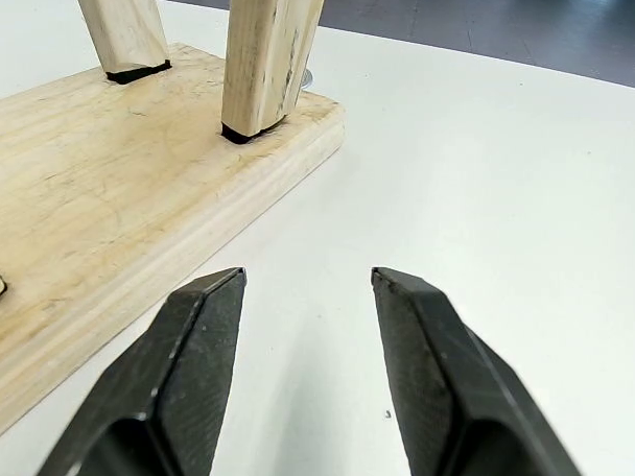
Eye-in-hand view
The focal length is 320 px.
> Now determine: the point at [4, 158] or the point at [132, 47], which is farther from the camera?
point at [132, 47]
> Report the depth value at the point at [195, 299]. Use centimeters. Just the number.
6.9
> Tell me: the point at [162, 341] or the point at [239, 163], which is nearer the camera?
point at [162, 341]
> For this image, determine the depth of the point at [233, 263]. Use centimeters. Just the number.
14.6
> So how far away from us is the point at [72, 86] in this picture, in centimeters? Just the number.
20.0
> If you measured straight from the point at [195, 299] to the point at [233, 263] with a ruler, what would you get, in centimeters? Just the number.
7.8
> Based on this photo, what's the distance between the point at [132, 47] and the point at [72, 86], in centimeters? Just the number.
4.4
